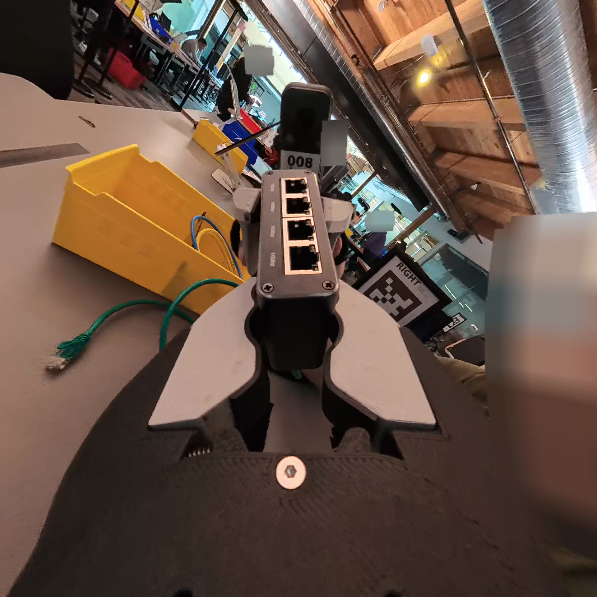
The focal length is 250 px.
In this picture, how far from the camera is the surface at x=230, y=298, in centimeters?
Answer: 11.0
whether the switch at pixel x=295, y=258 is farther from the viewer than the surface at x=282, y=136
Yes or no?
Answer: No.
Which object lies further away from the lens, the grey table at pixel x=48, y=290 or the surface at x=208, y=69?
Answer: surface at x=208, y=69
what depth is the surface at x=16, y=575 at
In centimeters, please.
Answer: 14.6
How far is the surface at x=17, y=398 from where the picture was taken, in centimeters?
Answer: 19.4
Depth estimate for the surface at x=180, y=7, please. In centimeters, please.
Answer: 438.7
